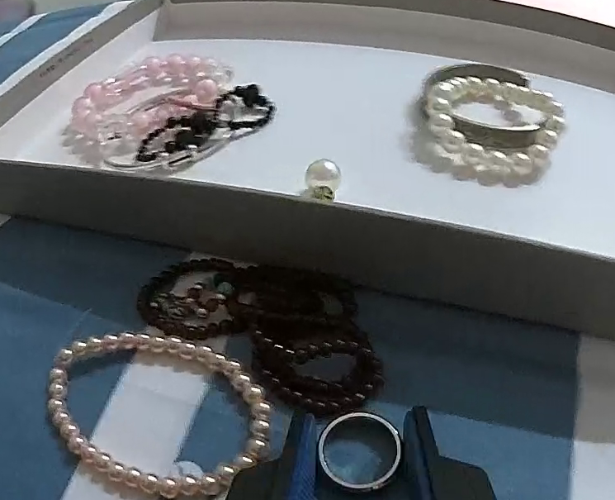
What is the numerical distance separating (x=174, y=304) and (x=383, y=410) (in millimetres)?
73

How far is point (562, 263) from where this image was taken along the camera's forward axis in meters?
0.119

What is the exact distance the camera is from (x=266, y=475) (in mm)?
91

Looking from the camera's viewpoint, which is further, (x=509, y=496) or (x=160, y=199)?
(x=160, y=199)

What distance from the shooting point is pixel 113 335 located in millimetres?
153

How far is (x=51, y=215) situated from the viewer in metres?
0.188

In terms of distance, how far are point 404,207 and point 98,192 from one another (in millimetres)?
108

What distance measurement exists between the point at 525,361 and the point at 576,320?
20mm

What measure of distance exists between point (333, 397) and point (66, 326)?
0.095 meters

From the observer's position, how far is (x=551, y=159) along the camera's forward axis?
7.76 inches

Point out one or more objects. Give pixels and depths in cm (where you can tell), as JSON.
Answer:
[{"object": "grey tray", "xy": [362, 233], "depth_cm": 13.7}, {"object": "silver ring", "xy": [360, 452]}, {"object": "pink pearl bracelet", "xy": [156, 415]}, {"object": "white pearl bracelet", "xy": [486, 126]}]

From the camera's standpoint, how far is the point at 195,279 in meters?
0.165

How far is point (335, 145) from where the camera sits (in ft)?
0.697

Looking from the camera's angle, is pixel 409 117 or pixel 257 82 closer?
pixel 409 117

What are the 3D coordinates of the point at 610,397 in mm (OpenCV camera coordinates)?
(85, 40, 121)

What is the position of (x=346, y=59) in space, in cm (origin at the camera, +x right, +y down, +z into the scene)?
(2.0, -10.7, 27.2)

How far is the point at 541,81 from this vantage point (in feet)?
0.812

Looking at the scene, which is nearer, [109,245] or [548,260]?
[548,260]
